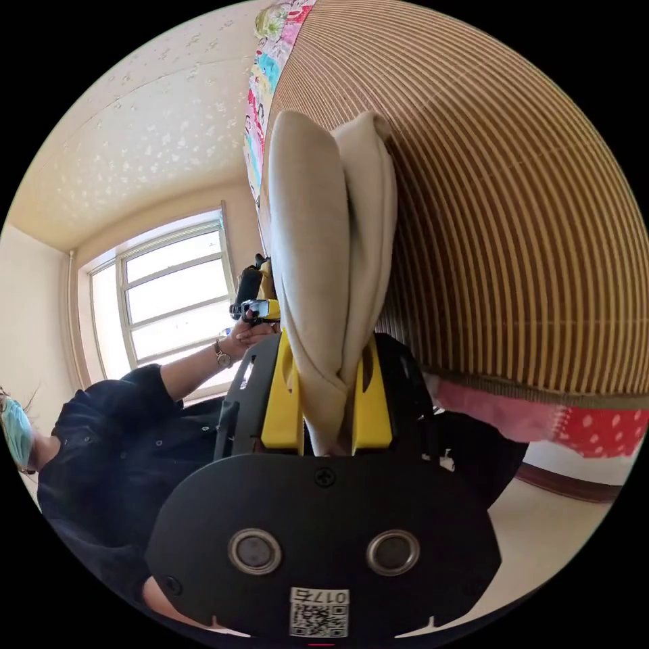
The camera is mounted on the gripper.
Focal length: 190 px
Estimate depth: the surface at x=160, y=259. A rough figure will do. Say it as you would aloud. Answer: four feet
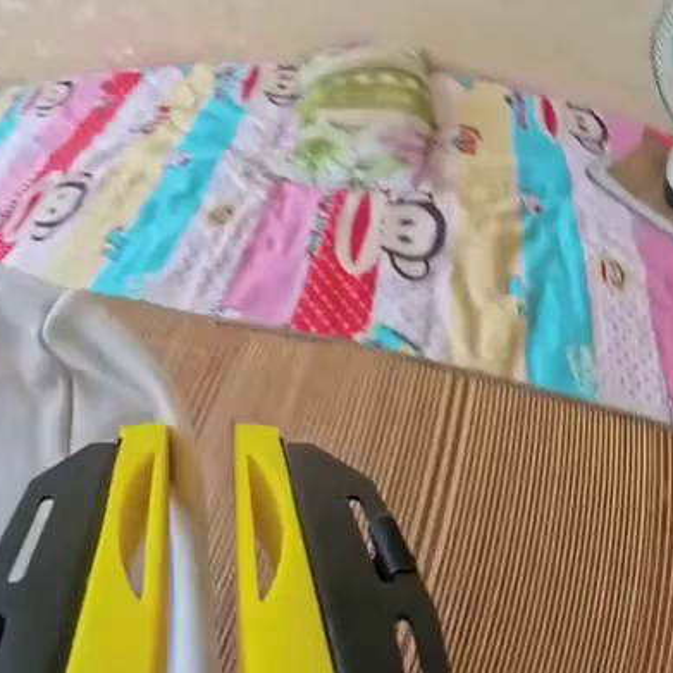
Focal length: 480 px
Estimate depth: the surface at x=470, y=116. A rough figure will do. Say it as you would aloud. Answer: three feet
